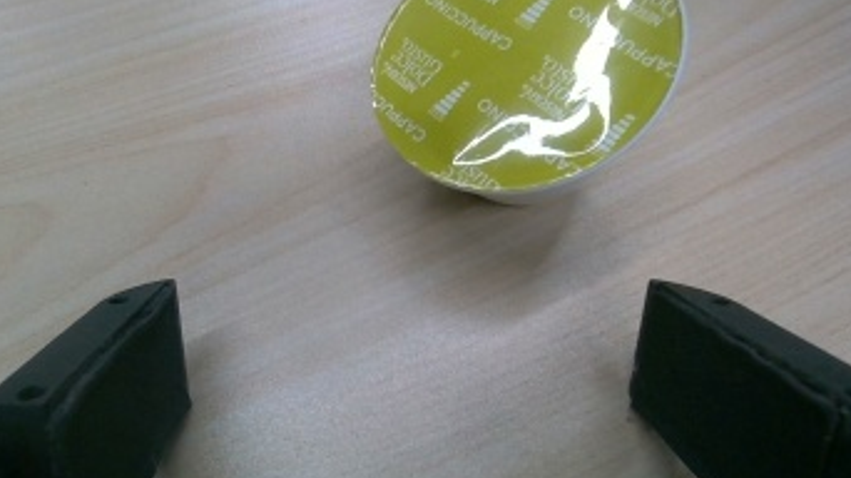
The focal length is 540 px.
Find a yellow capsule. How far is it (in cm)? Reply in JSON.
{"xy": [528, 80], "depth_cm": 9.3}
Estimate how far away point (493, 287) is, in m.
0.117
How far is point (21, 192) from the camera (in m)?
0.129
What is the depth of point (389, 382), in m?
0.108
